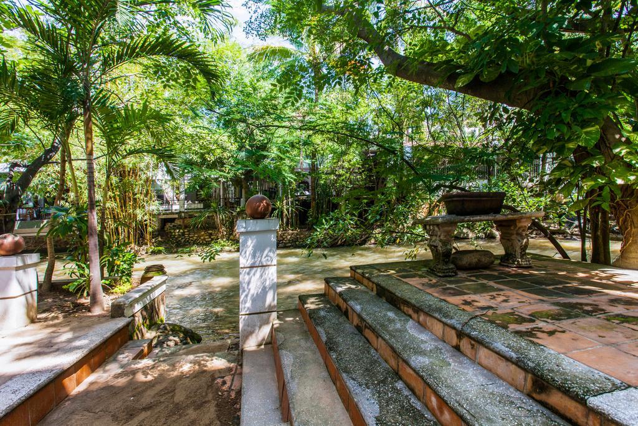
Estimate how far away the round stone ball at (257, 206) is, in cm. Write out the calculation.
Opposite edges: (245, 207), (271, 207)
True span ≈ 22.2 cm
Apparent span = 271 − 245 = 26 px
Focal length ≈ 290 px
Distance from the camera = focal length × true span / apparent span = 290 × 22.2 / 26 = 247.6 cm
